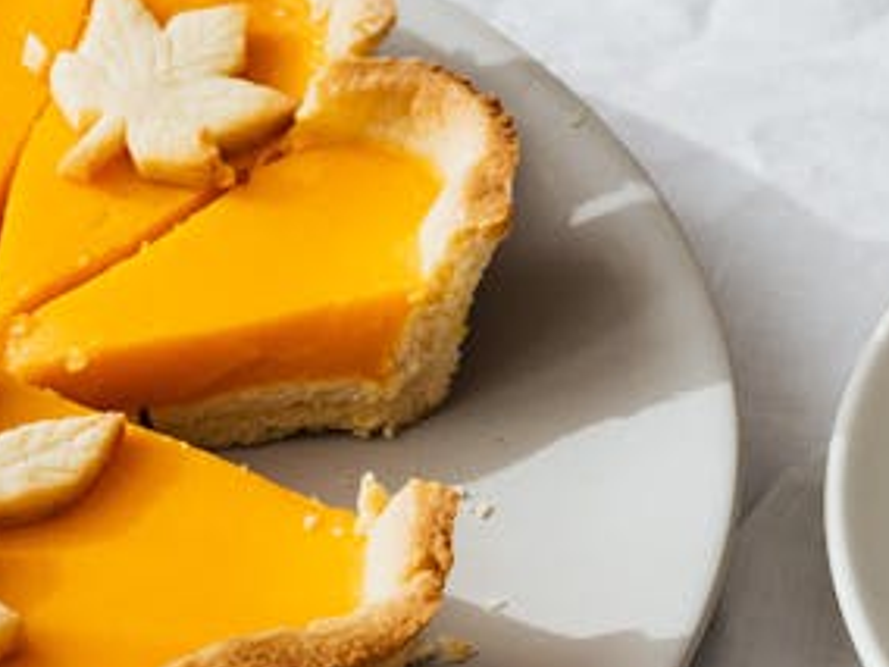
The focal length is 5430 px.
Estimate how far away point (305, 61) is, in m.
1.06
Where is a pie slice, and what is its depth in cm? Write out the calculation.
Location: (302, 274)
Endpoints: (82, 399), (514, 145)
Size in the image = √((514 − 82)² + (399 − 145)²) = 501 px
Actual size ≈ 9.3 cm
Depth = focal length × actual size ÷ size in the image = 5430 × 9.3 ÷ 501 = 100.8 cm
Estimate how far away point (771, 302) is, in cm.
106.3
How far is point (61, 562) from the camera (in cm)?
95.8
